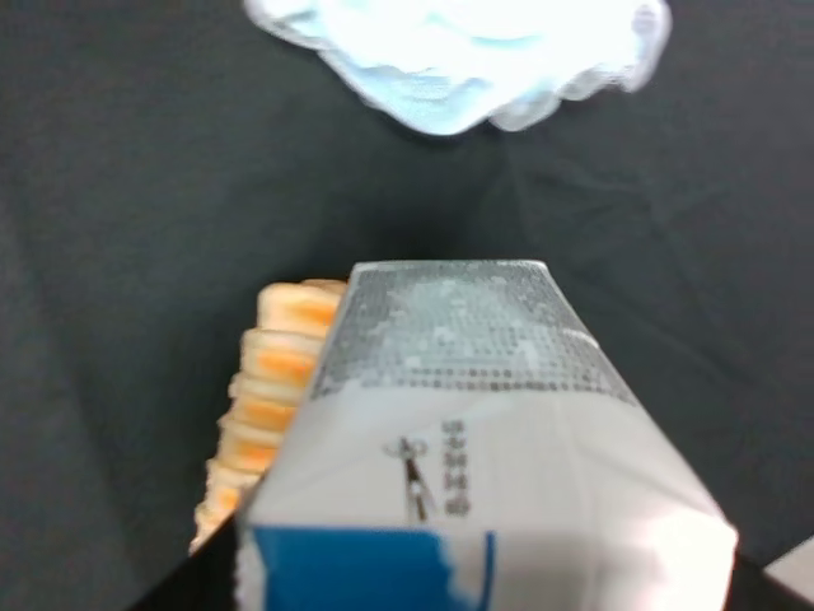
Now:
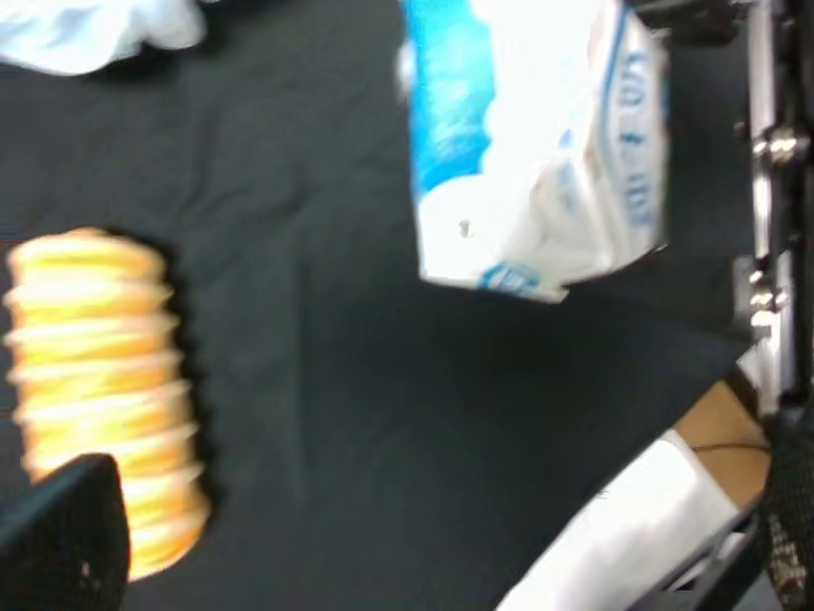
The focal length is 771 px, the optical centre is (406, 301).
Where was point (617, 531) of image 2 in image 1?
out of view
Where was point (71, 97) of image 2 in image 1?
[392, 137]
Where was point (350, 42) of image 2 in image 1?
[638, 163]
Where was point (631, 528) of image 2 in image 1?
out of view
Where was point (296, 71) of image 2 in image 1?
[587, 176]
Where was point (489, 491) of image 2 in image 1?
out of view
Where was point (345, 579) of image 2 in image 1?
out of view
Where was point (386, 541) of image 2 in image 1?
out of view
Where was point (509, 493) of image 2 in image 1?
out of view
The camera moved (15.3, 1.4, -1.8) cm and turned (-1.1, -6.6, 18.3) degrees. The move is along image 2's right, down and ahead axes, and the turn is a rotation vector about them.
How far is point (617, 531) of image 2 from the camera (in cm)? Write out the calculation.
In image 1: out of view, so can't triangulate
Depth by eye ≈ 36.6 cm
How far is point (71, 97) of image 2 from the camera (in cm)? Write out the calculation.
In image 1: (392, 137)
Lens distortion: small
Corrected for the turn = (392, 137) rotated by (1.1, 6.6, -18.3) degrees = (426, 120)
Parallax in x = 426 - 71 = 355 px
Pixels from centre = 426 - 406 = 20 px
Depth = (focal length · move right - pixels from centre · move ahead) / parallax = (771 · 15.3 - 20 · (-1.8)) / 355 = (11796.3 - (-36)) / 355 = 11832.3 / 355 = 33.3 cm
